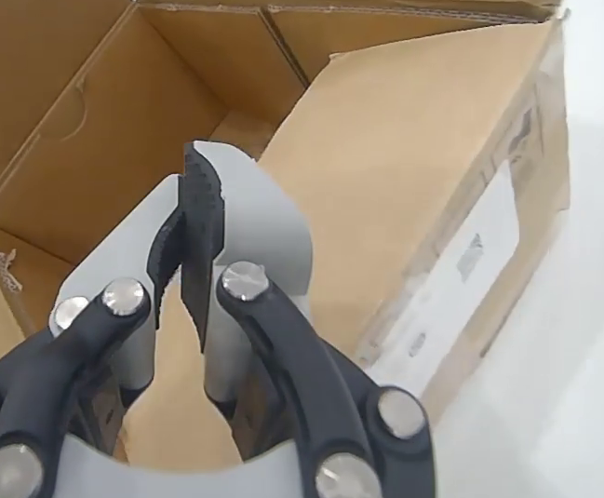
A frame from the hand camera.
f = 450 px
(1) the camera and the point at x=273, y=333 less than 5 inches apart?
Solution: Yes
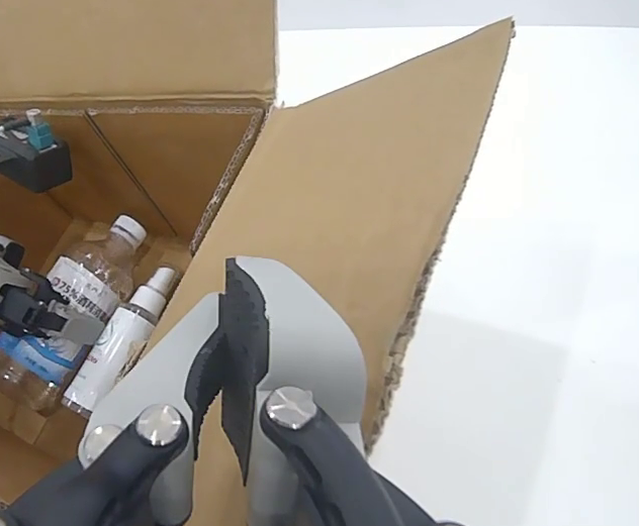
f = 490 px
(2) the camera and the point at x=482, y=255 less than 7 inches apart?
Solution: No
